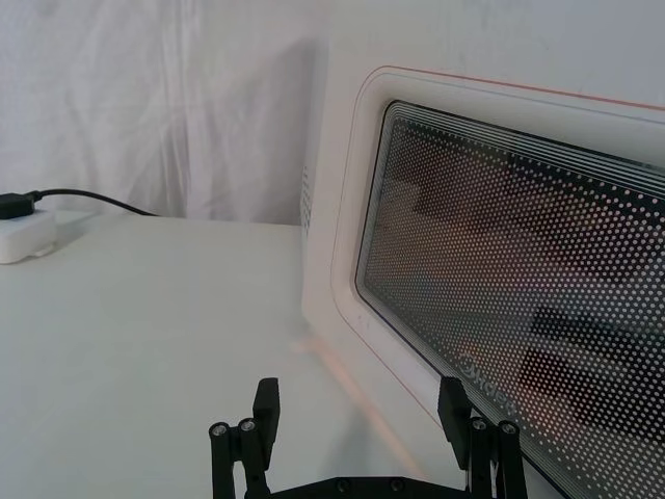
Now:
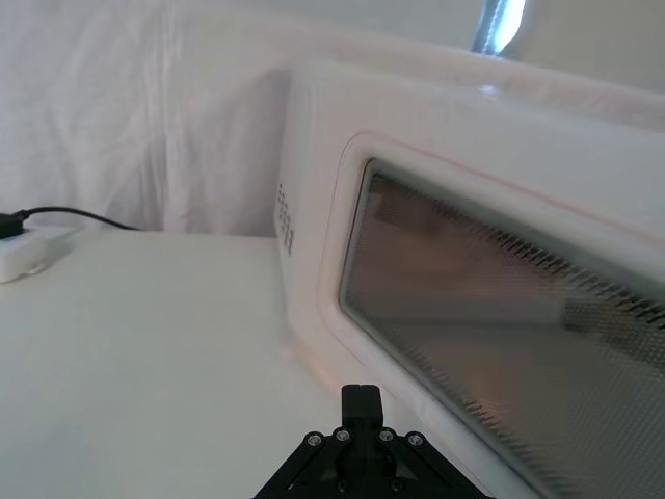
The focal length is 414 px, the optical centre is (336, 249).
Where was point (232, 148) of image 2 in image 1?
[255, 129]
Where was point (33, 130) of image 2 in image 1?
[54, 113]
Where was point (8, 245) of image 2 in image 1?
[14, 225]
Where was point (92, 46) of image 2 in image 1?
[110, 22]
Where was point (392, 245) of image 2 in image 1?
[417, 210]
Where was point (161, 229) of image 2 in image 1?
[183, 216]
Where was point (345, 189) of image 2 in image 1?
[362, 147]
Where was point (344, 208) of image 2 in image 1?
[361, 170]
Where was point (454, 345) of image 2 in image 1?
[497, 335]
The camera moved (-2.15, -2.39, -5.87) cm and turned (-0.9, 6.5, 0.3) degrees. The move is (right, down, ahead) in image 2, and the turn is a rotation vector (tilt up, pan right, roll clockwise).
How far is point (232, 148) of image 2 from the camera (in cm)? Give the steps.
Same point in image 1: (255, 129)
Lens distortion: small
Corrected for the turn = (255, 129) rotated by (0.9, -6.5, -0.3) degrees = (204, 119)
Disparity in y = 119 - 148 = -29 px
Pixels from centre = 119 - 249 = -130 px
Depth = (focal length · move down - pixels from centre · move ahead) / disparity = (414 · (-2.39) - (-130) · (-5.87)) / (-29) = (-989.46 - 763.1) / (-29) = -1752.56 / (-29) = 60.4 cm
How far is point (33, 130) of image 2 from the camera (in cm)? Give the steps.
Same point in image 1: (54, 113)
Lens distortion: small
Corrected for the turn = (54, 113) rotated by (0.9, -6.5, -0.3) degrees = (-24, 95)
Disparity in x = -24 - 33 = -57 px
Pixels from centre = -24 - 336 = -360 px
Depth = (focal length · move right - pixels from centre · move ahead) / disparity = (414 · (-2.15) - (-360) · (-5.87)) / (-57) = (-890.1 - 2113.2) / (-57) = -3003.3 / (-57) = 52.7 cm
